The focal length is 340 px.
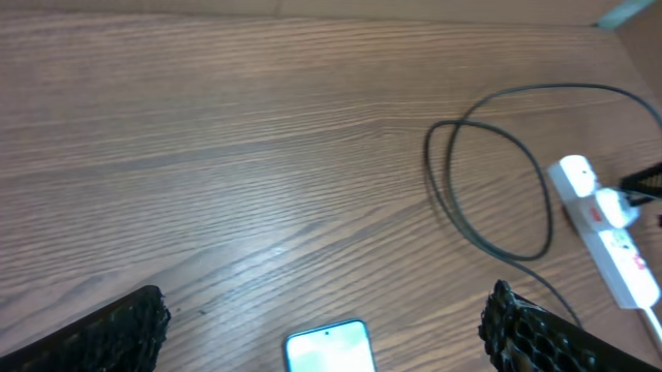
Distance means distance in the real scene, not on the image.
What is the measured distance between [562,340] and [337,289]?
0.841ft

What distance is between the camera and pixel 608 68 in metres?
0.638

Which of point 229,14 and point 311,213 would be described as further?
point 229,14

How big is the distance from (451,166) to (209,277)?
0.986 ft

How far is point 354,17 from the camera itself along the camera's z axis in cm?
44.1

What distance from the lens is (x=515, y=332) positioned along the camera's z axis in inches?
3.34

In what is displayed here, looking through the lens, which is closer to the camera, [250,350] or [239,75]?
[250,350]

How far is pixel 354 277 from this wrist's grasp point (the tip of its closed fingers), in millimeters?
234

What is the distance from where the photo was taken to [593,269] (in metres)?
0.436

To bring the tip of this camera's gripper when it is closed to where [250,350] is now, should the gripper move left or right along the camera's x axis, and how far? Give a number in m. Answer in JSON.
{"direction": "left", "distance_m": 0.065}

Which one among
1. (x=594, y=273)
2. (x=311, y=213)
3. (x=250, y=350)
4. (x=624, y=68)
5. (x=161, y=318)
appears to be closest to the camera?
(x=161, y=318)

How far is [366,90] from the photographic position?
0.412m

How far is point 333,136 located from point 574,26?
60.8 centimetres

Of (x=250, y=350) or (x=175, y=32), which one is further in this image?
(x=175, y=32)

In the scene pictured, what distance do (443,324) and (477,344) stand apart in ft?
0.143

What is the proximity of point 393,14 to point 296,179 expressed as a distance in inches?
11.27

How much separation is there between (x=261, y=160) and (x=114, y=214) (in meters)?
0.133

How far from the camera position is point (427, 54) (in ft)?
1.559

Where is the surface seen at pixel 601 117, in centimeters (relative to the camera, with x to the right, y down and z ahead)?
(46.3, -12.0, 57.1)

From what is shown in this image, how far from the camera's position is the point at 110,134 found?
293 millimetres

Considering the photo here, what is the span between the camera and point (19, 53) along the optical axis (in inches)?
11.51

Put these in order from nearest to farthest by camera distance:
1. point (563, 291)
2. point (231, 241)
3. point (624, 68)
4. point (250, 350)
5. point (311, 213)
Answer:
point (250, 350) → point (231, 241) → point (311, 213) → point (563, 291) → point (624, 68)

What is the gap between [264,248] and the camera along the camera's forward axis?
0.994ft

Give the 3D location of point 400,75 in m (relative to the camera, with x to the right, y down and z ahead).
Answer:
(0.091, -0.146, 0.440)

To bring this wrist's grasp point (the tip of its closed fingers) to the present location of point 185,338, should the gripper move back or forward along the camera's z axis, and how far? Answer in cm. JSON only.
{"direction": "forward", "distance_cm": 16.4}

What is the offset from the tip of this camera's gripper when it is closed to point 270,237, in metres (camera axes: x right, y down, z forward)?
(-0.055, 0.012, 0.214)

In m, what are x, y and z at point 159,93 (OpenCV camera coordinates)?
(-0.166, -0.090, 0.322)
